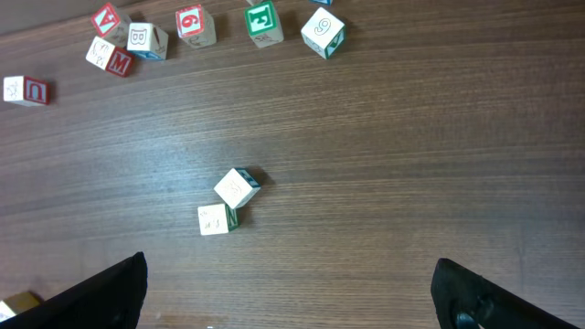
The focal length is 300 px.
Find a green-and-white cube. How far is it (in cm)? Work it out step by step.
Location: (218, 217)
Endpoints: (200, 222), (236, 216)
Size in pixels = √((236 − 200)² + (222 − 216)²) = 36 px
True size ≈ 3.6 cm
Distance = focal length × true size ÷ size in pixels = 300 × 3.6 ÷ 36 = 30.0 cm
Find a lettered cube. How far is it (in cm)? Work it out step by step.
Location: (262, 21)
Endpoints: (248, 29), (279, 20)
Size in pixels = √((279 − 248)² + (29 − 20)²) = 32 px
True size ≈ 3.2 cm
Distance = focal length × true size ÷ size in pixels = 300 × 3.2 ÷ 32 = 30.0 cm
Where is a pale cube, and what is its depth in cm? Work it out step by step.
Location: (25, 90)
Endpoints: (26, 76), (26, 105)
Size in pixels = 105 − 76 = 29 px
True size ≈ 3.5 cm
Distance = focal length × true size ÷ size in pixels = 300 × 3.5 ÷ 29 = 36.2 cm
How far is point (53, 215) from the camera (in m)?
0.373
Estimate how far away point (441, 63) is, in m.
0.287
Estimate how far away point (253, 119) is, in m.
0.324
